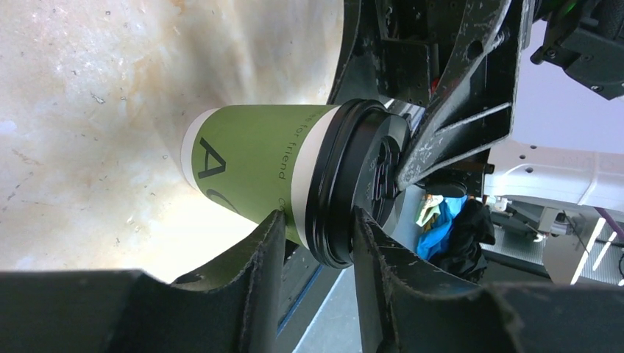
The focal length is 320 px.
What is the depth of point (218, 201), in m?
0.18
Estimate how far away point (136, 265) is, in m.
0.19
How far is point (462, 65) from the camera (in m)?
0.16
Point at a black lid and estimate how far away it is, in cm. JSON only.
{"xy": [365, 141], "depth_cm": 13.4}
